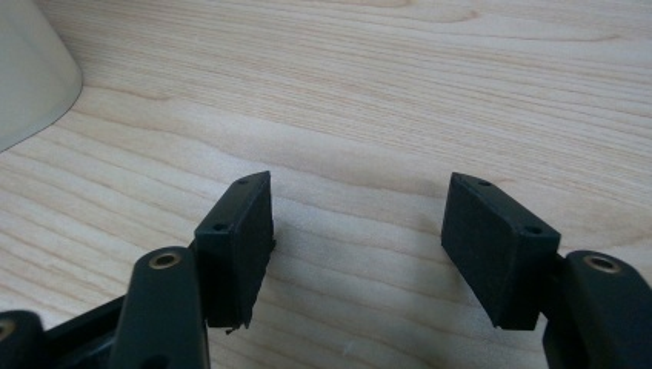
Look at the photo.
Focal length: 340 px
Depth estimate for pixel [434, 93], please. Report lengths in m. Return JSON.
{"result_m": 0.145}

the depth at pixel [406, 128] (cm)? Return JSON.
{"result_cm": 13.6}

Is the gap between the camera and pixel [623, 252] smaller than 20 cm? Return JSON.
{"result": true}

